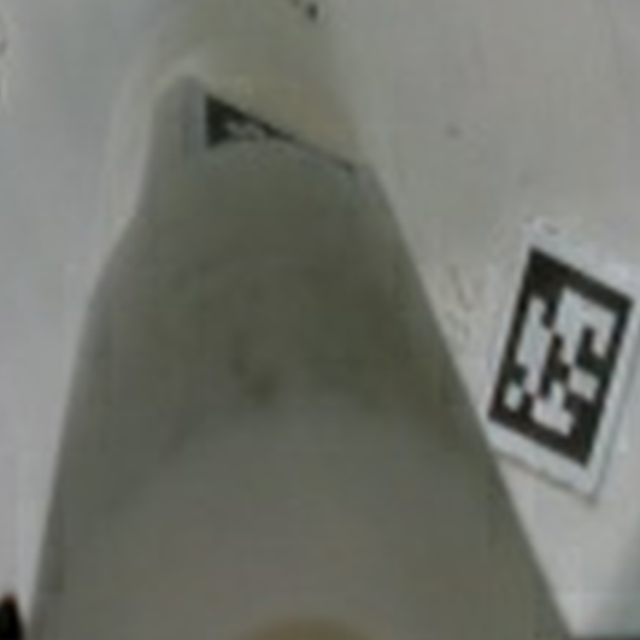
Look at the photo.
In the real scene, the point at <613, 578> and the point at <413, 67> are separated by 0.069 meters, point to point.
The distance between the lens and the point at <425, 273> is 0.165 meters.
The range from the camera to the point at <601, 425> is 0.176 meters.
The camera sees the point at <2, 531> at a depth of 0.163 meters.
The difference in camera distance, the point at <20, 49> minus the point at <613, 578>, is -0.038 meters.
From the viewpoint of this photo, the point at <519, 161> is 0.163 meters away.
